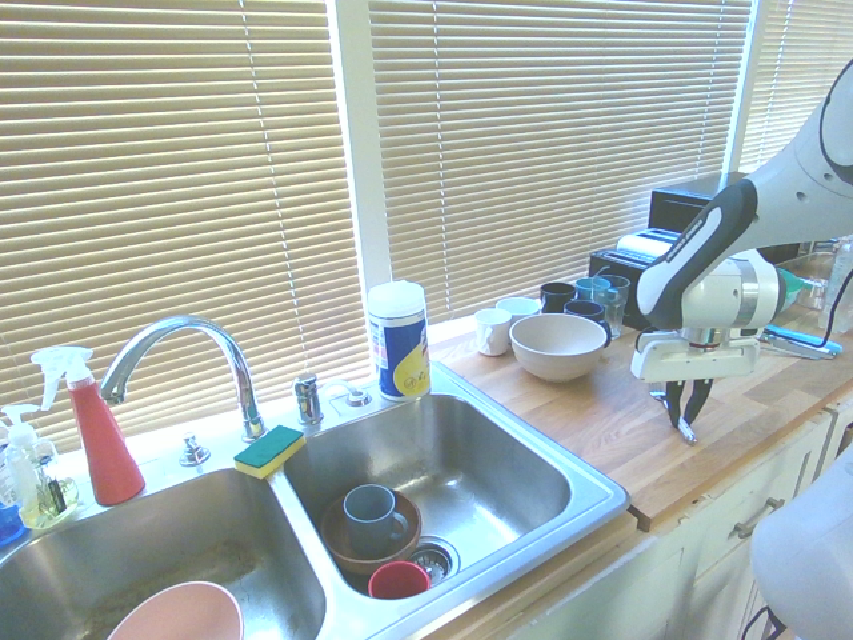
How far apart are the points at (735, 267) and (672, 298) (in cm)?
9.9
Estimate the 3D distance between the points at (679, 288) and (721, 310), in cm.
7.5
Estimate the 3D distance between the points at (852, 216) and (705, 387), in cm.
43.8
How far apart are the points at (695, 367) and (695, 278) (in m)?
0.268
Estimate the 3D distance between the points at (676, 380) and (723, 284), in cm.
23.2
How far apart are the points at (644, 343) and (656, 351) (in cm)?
2.1
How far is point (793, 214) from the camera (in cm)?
50.6
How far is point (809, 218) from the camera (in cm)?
50.0
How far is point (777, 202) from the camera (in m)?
0.513
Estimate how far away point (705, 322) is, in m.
0.689
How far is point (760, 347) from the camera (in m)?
0.826
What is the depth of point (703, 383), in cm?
85.9
